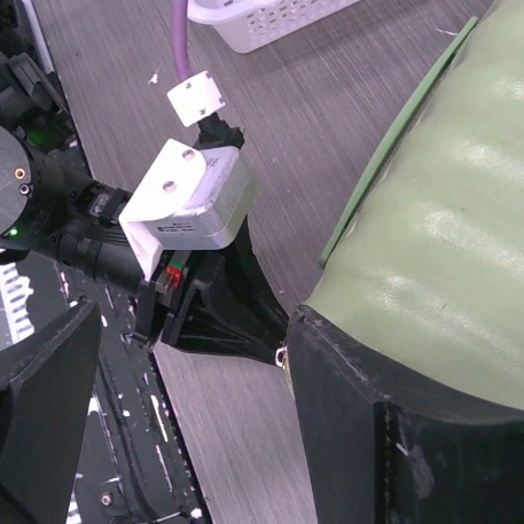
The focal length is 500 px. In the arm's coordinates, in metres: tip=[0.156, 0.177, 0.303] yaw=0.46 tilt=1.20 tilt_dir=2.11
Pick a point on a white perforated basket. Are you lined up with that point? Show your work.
White perforated basket: pixel (255, 7)
Where the gripper would land if lowered straight down: (268, 379)
Gap right in the picture ≈ 0.011 m (measured parallel to the ground, though from here the point appears left of the landing spot)
Gap up in the picture ≈ 0.284 m
Picture right, in the arm's axes = (cos(yaw), sin(yaw)) = (cos(0.46), sin(0.46)) = (0.896, 0.444)
Picture up, in the arm's axes = (-sin(yaw), cos(yaw)) = (-0.444, 0.896)
Move = gap right × picture right + gap up × picture up = 0.011 × (0.896, 0.444) + 0.284 × (-0.444, 0.896) = (-0.116, 0.259) m
Goal = tip + move = (0.156, 0.177) + (-0.116, 0.259) = (0.040, 0.436) m
Length of the move = √((-0.116)² + 0.259²) = 0.284 m
Lined up (within 0.02 m)? 0.284 ≥ 0.02, so no
